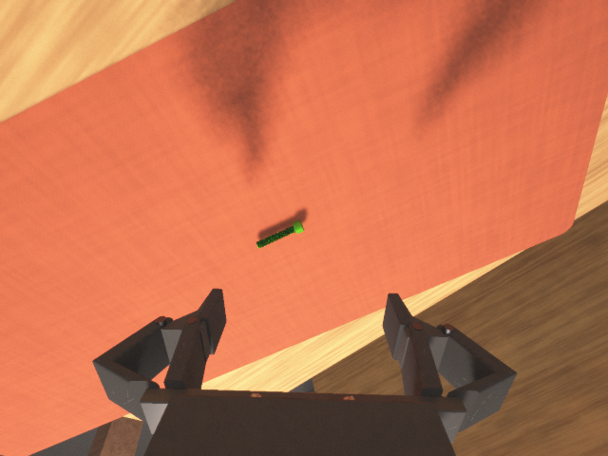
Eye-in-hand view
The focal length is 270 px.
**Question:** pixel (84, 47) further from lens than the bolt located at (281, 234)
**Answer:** No

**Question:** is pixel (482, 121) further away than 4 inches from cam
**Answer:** Yes

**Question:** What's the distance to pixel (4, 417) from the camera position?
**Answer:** I'd say 27.1 centimetres.

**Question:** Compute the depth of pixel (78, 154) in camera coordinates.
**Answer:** About 15.5 centimetres from the camera.

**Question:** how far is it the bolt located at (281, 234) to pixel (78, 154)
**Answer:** Approximately 13.0 centimetres.

